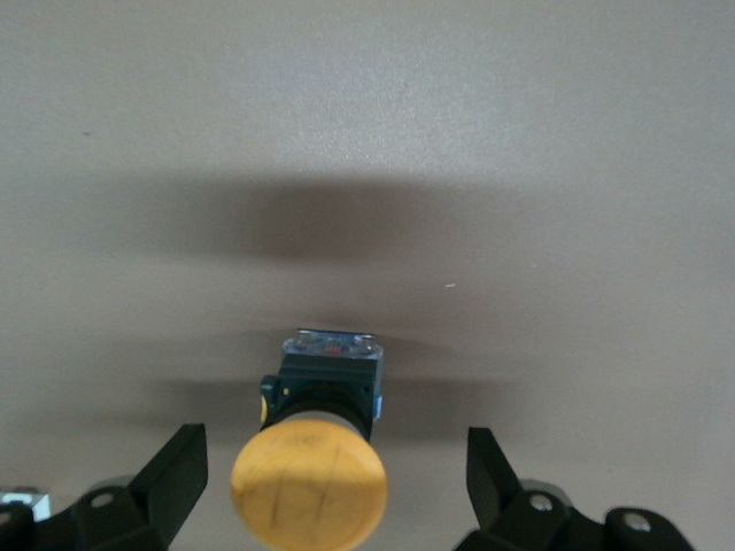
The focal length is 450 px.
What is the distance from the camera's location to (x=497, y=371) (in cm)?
18.2

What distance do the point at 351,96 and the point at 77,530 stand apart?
147 millimetres

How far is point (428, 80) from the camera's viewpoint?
15.8 centimetres

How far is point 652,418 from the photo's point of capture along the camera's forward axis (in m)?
0.188

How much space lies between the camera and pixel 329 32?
6.06 inches

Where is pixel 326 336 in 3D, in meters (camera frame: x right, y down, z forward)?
(-0.017, 0.023, 0.173)

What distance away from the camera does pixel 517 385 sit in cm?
18.4

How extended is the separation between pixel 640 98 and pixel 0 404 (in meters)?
0.278

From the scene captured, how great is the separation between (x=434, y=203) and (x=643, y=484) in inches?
6.19

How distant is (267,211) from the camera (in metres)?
0.167

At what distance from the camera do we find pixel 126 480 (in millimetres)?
186

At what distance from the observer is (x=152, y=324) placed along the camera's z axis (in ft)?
0.576

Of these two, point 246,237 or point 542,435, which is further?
point 542,435

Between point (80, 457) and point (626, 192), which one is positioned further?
point (80, 457)

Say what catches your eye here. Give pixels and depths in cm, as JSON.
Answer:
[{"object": "yellow button", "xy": [308, 487], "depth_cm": 10.4}]

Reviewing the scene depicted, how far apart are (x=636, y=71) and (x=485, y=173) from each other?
0.211 ft

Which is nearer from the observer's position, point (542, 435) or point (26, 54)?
point (26, 54)

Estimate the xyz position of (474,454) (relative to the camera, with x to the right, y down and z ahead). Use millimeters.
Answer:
(32, 54, 135)
